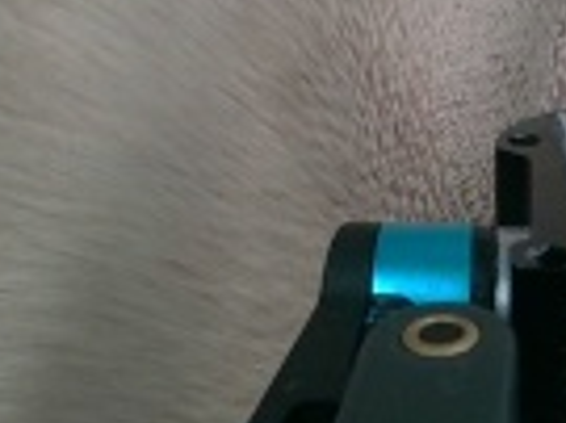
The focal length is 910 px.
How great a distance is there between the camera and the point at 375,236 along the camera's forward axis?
88 millimetres

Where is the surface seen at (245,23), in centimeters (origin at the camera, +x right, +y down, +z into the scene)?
(-0.5, -3.0, 14.8)

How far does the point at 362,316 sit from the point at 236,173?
0.056m

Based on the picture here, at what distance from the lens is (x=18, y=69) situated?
0.154 meters

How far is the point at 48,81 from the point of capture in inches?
5.98

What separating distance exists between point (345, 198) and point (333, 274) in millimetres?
42

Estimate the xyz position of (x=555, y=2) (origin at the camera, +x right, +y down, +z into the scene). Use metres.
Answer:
(0.041, -0.032, 0.132)

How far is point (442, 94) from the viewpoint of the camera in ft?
0.423

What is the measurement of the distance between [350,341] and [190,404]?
0.041 meters

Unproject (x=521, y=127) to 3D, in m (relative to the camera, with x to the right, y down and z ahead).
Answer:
(0.029, -0.010, 0.107)

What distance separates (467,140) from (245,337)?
0.039m

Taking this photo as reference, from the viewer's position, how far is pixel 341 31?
0.140 m

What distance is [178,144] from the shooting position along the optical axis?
5.50 inches

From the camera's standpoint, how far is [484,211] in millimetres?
118

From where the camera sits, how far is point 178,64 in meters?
0.148

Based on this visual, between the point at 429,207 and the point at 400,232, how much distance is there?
36 mm

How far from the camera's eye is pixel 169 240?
0.130 m
